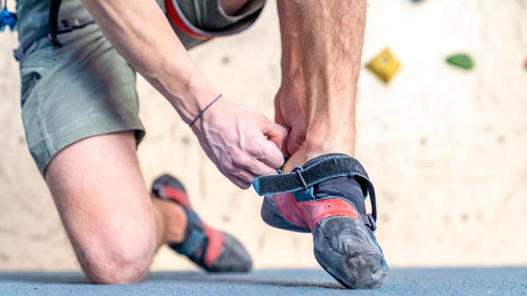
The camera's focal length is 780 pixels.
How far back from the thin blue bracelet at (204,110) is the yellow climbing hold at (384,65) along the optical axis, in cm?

91 centimetres

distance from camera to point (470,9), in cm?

203 centimetres

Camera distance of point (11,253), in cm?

191 centimetres

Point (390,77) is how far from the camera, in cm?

201 centimetres

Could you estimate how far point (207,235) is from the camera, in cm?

155 centimetres

